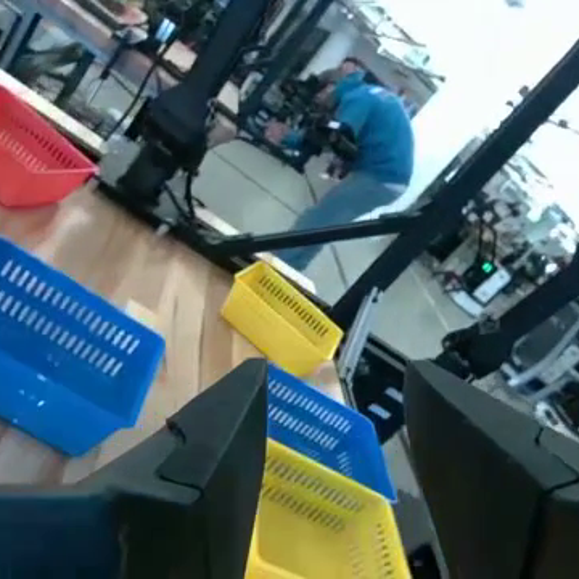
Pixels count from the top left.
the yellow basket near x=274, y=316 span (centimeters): 15.4
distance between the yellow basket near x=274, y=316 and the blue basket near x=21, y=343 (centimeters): 30.2
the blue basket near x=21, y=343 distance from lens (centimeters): 41.0
